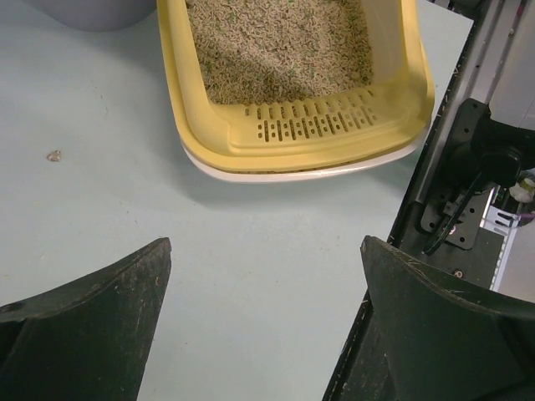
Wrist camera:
Q: To put the litter box at 359,129 dead centre, is aiming the camera a bit more to the left the correct fix?
A: No.
Q: In the camera image, which side of the small crumb at 54,156, right or left, is the one farther from the gripper?
A: Left.
